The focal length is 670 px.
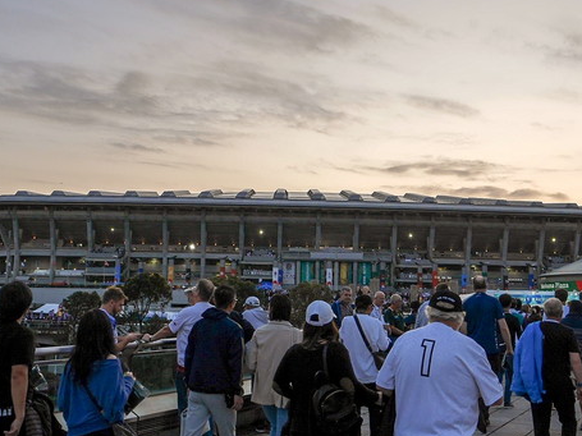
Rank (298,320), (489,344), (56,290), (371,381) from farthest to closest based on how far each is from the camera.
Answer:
1. (56,290)
2. (298,320)
3. (489,344)
4. (371,381)

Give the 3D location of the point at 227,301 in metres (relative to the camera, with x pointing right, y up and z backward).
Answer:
(-0.67, -0.87, -7.01)

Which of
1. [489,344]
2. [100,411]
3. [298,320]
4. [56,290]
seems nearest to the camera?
[100,411]

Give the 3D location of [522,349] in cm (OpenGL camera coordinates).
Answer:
(275, -156, -794)

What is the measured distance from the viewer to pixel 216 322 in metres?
6.73

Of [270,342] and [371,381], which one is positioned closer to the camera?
[270,342]

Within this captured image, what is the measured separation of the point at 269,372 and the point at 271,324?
0.50m

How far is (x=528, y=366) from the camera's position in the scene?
777 cm

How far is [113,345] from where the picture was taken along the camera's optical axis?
15.8ft

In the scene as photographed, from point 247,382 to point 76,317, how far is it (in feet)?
139

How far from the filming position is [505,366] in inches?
490

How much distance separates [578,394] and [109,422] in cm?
585

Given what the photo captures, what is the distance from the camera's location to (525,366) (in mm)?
7787

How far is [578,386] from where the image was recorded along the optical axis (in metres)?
7.78

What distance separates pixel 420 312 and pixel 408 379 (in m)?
7.72

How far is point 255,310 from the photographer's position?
9.58 m

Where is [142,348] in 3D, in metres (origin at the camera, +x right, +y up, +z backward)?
(-2.29, -2.02, -10.31)

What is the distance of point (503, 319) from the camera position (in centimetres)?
1047

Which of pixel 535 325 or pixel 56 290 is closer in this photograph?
pixel 535 325

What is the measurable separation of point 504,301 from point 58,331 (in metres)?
42.9

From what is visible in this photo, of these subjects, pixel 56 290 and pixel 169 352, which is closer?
pixel 169 352

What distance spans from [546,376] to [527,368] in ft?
0.72

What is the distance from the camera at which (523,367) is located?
307 inches
